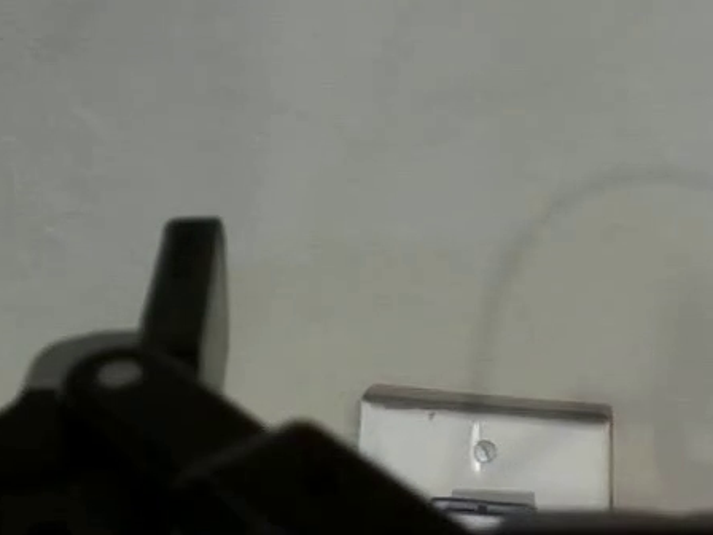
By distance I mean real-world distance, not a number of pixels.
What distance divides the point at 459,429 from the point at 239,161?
0.115 meters

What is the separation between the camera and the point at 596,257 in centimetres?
39.5

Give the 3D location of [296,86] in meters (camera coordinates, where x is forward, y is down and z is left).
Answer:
(0.402, -0.063, 0.021)

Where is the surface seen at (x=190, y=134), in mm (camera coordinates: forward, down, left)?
(398, -46, 57)

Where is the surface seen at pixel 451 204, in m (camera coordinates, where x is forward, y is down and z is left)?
(0.397, -0.022, -0.032)

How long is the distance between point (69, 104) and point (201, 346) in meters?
0.290

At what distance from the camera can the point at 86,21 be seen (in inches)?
15.90

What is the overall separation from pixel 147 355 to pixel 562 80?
0.311m

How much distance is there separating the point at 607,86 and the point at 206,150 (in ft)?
0.464

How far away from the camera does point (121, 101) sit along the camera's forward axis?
1.312ft

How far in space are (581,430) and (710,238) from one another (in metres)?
0.080

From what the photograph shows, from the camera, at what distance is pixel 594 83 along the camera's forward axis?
406 mm

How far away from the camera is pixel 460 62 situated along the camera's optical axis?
0.406 meters

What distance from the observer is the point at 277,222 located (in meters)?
0.394

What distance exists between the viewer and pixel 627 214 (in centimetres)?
39.9

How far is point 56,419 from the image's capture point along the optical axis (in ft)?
0.373

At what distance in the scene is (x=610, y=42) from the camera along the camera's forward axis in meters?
0.410
